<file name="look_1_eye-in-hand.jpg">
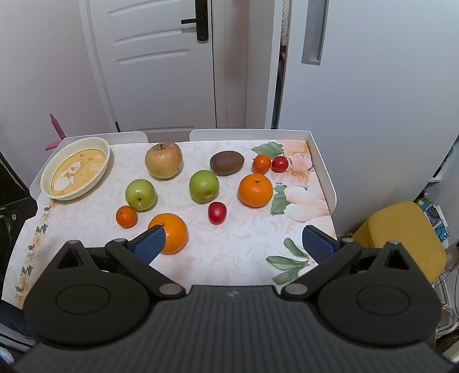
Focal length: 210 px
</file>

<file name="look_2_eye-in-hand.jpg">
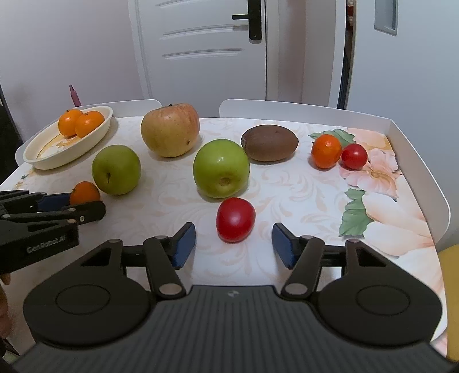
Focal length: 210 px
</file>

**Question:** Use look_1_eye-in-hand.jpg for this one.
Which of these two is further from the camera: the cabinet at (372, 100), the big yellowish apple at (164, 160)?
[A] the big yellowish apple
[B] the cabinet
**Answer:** [B] the cabinet

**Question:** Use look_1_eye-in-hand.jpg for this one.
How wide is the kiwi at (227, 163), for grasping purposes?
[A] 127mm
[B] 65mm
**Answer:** [B] 65mm

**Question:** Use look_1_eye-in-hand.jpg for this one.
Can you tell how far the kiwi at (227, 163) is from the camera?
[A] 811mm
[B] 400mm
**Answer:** [B] 400mm

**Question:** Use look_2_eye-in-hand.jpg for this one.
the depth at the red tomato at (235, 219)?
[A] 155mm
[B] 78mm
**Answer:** [A] 155mm

